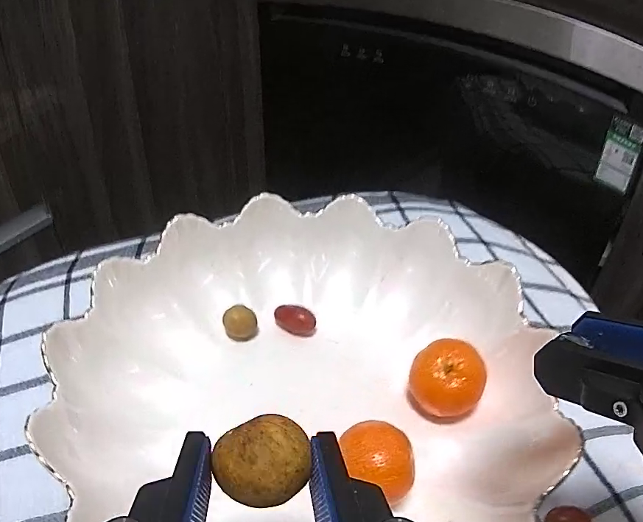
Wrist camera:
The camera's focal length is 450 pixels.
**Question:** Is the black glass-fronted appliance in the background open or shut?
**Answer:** It looks shut.

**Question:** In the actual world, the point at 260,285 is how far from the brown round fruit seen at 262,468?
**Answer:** Looks like 22.0cm.

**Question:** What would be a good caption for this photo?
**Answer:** A two-fingered gripper reaches into a scalloped white dish holding oranges and other small round produce.

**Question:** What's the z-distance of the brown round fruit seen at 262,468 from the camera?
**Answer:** About 10.2cm from the camera.

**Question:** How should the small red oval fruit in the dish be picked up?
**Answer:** Close the gripper on it slowly and with light force, since it is small and could be crushed or slip away.

